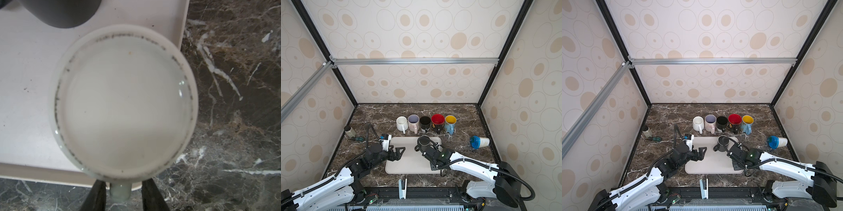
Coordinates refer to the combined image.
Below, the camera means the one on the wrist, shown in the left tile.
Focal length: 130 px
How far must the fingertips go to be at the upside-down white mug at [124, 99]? It measures 6.0 centimeters.
